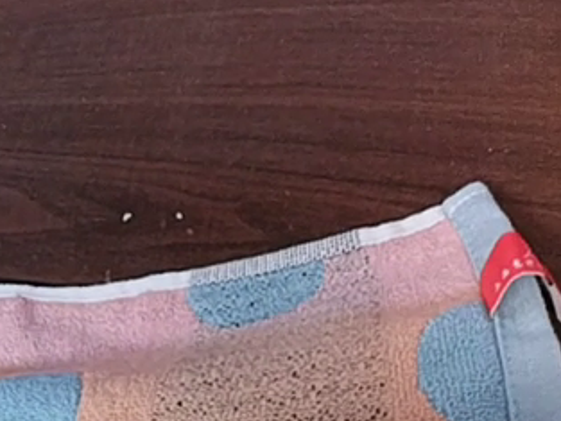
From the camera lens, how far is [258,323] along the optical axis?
18.7 cm

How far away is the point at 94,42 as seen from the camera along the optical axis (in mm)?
264

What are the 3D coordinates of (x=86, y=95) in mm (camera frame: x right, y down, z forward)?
(-82, -51, 251)

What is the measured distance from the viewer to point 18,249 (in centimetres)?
22.9

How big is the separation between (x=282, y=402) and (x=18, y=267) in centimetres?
12.4

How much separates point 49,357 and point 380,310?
0.11 metres

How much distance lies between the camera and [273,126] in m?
0.22

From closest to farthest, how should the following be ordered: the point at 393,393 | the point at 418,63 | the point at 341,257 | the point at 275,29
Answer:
the point at 393,393 < the point at 341,257 < the point at 418,63 < the point at 275,29

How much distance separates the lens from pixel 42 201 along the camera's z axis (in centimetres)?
23.5

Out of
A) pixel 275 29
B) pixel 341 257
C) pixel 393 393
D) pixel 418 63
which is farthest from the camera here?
pixel 275 29

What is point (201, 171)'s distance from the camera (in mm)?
220

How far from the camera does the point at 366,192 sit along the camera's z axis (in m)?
0.20

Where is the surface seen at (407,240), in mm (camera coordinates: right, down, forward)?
(40, 9, 188)

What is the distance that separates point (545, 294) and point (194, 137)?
136 millimetres

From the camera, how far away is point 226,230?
0.682 feet

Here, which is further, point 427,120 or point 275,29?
point 275,29

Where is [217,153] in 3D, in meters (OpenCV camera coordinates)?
(-0.023, -0.021, 0.221)

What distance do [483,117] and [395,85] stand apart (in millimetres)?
34

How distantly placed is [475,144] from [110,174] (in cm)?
13.6

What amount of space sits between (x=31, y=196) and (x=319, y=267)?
0.13 meters

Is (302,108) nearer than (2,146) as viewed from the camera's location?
Yes

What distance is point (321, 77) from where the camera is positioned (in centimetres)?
22.2

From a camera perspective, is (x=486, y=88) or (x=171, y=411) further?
(x=486, y=88)
